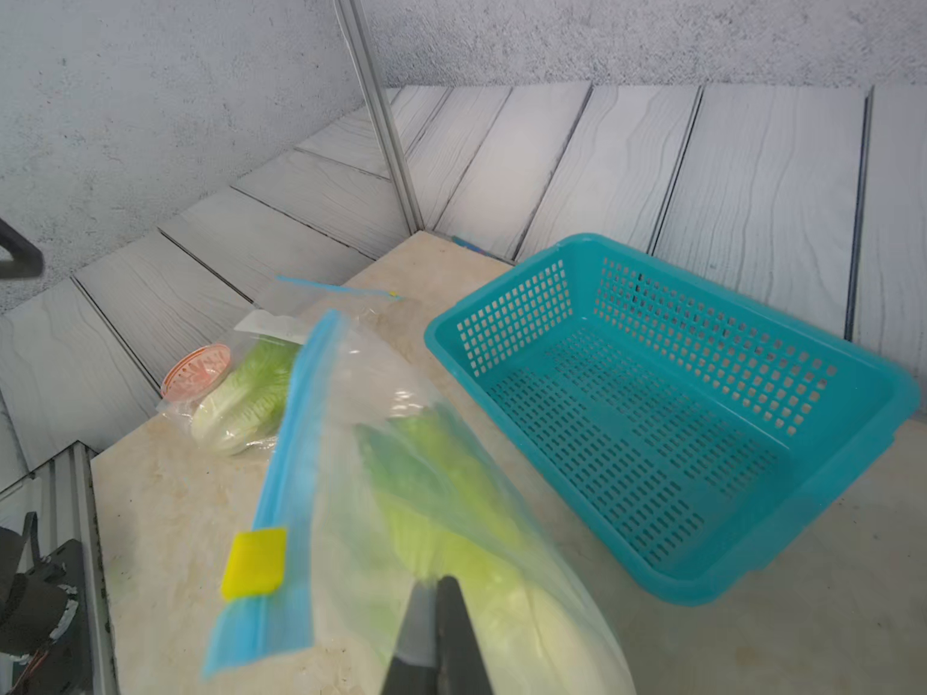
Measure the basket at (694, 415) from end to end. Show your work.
Physical size: about 34.7 cm
Edge pixels: (561, 241), (810, 521)
Size in pixels = sqrt((810 - 561)^2 + (521 - 241)^2) = 375 px
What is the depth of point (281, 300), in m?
0.701
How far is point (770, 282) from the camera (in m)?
0.409
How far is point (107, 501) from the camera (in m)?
0.553
